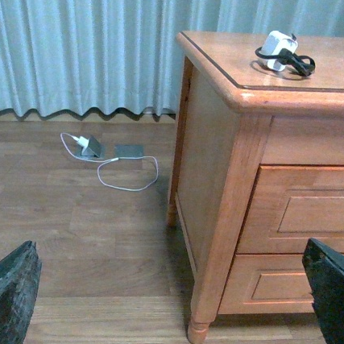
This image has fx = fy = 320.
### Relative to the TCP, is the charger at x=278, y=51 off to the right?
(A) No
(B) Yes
B

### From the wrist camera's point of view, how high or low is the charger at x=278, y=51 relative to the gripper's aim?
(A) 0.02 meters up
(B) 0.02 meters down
A

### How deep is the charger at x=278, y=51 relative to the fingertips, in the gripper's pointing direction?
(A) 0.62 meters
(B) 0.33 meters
B

